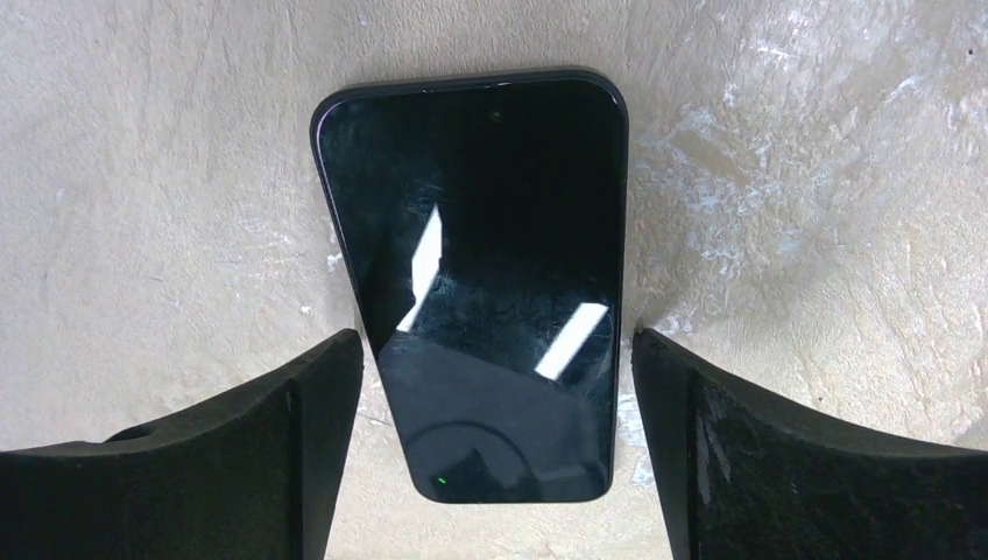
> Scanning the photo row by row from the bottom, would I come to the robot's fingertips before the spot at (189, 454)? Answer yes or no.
no
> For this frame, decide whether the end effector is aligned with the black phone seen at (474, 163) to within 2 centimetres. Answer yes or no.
no
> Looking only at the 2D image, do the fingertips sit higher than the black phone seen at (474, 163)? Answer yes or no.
no
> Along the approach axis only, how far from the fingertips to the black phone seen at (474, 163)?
roughly 16 millimetres
